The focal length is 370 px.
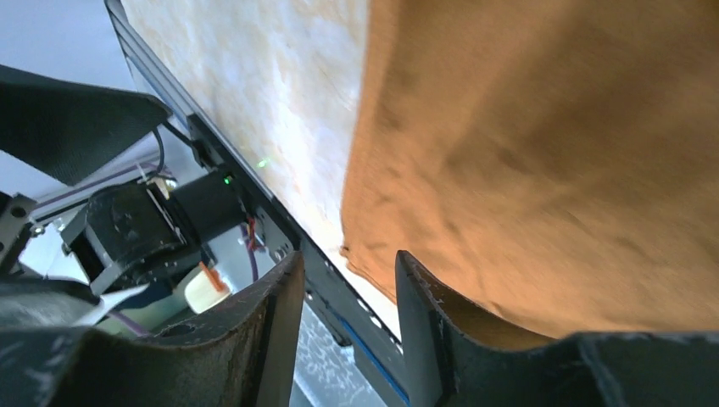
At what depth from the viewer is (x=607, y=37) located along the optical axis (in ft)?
0.297

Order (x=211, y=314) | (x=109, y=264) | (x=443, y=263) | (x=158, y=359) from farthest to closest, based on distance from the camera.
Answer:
(x=109, y=264)
(x=443, y=263)
(x=211, y=314)
(x=158, y=359)

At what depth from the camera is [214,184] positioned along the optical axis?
36.2cm

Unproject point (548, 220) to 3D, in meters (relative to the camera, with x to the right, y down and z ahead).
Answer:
(0.068, 0.005, 0.131)

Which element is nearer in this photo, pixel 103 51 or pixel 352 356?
pixel 352 356

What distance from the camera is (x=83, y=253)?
0.308m

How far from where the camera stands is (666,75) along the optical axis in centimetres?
8.6

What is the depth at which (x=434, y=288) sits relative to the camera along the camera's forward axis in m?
0.101

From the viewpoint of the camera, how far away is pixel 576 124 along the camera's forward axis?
0.107 m

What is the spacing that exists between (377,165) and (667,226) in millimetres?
123

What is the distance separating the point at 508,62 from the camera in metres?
0.113

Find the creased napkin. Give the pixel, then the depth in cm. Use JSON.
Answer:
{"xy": [551, 170], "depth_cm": 12.0}

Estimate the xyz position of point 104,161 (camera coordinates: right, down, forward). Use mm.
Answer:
(-123, -21, 175)

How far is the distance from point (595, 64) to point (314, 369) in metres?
0.563

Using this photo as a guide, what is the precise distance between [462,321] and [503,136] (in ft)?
0.248

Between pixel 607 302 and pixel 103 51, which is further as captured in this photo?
pixel 103 51

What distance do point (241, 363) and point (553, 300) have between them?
12.9cm

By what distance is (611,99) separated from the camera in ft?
0.317
